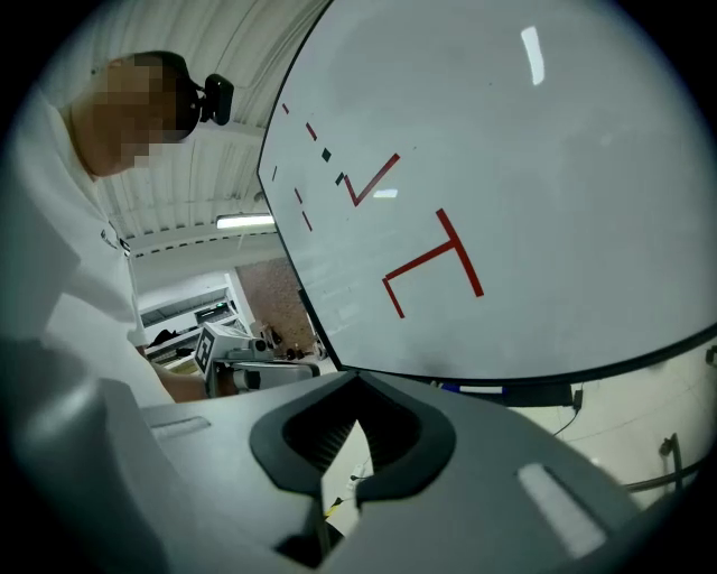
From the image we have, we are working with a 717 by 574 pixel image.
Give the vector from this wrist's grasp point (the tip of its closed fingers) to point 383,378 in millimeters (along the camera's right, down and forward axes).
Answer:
(22, 4, -10)

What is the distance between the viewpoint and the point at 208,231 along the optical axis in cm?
206.4

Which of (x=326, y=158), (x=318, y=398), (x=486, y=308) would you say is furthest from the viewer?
(x=326, y=158)

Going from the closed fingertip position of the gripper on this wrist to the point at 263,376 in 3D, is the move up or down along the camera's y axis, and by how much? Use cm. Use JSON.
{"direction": "down", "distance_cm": 4.0}

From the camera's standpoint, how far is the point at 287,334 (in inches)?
171.08

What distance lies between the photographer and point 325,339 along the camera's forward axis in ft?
1.886

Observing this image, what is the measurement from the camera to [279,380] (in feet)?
0.487

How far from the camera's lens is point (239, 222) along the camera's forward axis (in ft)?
5.887

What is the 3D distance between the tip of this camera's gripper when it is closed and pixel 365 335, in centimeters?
30.2

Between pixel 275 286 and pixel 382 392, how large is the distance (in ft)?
15.546

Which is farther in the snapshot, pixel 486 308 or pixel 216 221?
pixel 216 221

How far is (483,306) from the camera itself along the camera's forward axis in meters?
0.191

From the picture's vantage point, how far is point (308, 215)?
41.2 centimetres

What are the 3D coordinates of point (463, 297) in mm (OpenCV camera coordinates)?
(139, 16, 208)

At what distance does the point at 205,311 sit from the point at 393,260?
114.13 inches

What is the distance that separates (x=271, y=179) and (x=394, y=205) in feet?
1.765

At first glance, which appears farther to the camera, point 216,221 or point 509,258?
point 216,221

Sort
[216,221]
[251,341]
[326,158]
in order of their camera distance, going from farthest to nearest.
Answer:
[216,221]
[326,158]
[251,341]

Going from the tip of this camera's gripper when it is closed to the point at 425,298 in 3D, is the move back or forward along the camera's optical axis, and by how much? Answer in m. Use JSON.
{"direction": "forward", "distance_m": 0.147}

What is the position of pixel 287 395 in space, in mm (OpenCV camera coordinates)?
(-36, 55, 72)

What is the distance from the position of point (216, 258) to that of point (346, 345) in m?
3.100

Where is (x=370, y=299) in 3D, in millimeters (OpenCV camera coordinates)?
(21, 29, 347)

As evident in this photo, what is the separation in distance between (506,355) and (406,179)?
0.282m

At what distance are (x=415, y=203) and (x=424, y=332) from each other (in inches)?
8.09

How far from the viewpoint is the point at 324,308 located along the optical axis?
0.511 metres

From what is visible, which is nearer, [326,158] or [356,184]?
[356,184]

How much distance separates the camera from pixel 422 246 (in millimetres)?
228
